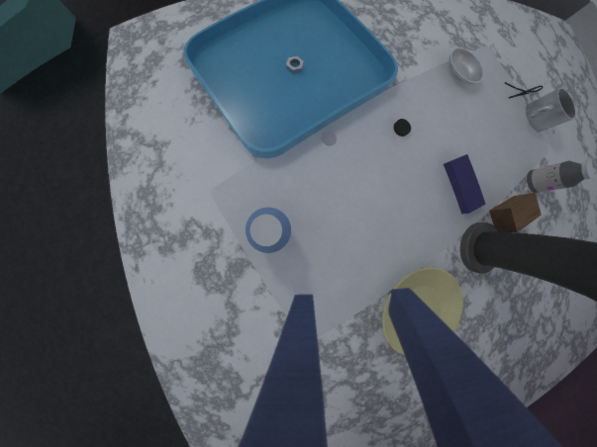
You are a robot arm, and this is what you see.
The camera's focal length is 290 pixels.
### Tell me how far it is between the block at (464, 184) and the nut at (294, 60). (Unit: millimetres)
348 millimetres

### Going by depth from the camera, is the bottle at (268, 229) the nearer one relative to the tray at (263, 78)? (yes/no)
Yes

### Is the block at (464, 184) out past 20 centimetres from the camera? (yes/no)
Yes

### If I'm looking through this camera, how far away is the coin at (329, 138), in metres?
0.425 metres

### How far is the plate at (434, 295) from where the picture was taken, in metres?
0.429 metres

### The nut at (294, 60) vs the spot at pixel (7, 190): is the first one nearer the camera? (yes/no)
Yes

